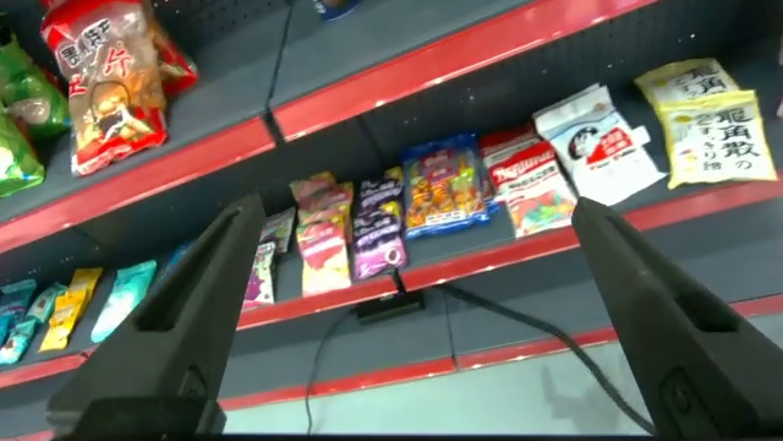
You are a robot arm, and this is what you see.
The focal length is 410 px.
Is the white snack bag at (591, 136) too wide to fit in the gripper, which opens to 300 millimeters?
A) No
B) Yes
A
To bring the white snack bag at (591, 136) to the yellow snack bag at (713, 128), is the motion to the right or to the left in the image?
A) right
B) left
A
